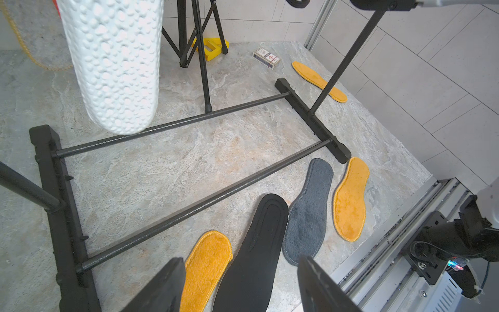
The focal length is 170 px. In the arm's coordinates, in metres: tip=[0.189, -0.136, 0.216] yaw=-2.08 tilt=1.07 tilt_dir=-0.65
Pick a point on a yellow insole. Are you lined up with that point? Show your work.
Yellow insole: at (349, 205)
Going straight down, the gripper lands at: (208, 278)
Offset right in the picture ≈ 0.304 m
Offset up in the picture ≈ 0.132 m
Picture right, in the arm's axes = (cos(yaw), sin(yaw)) = (cos(-2.08), sin(-2.08)) = (-0.487, -0.873)
Picture up, in the arm's axes = (-sin(yaw), cos(yaw)) = (0.873, -0.487)
Move = offset right × picture right + offset up × picture up = 0.304 × (-0.487, -0.873) + 0.132 × (0.873, -0.487) = (-0.033, -0.330) m
Goal = tip + move = (0.189, -0.136) + (-0.033, -0.330) = (0.156, -0.466) m
Length of the move = √((-0.033)² + (-0.330)²) = 0.332 m
Lined up (within 0.02 m)? 0.332 ≥ 0.02, so no
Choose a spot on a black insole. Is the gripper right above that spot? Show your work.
Black insole: at (245, 288)
Going straight down, the gripper lands at: (208, 278)
Offset right in the picture ≈ 0.057 m
Offset up in the picture ≈ -0.013 m
Picture right, in the arm's axes = (cos(yaw), sin(yaw)) = (cos(-2.08), sin(-2.08)) = (-0.487, -0.873)
Picture up, in the arm's axes = (-sin(yaw), cos(yaw)) = (0.873, -0.487)
Move = offset right × picture right + offset up × picture up = 0.057 × (-0.487, -0.873) + (-0.013) × (0.873, -0.487) = (-0.039, -0.043) m
Goal = tip + move = (0.189, -0.136) + (-0.039, -0.043) = (0.150, -0.179) m
Length of the move = √((-0.039)² + (-0.043)²) = 0.058 m
Lined up (within 0.02 m)? 0.058 ≥ 0.02, so no
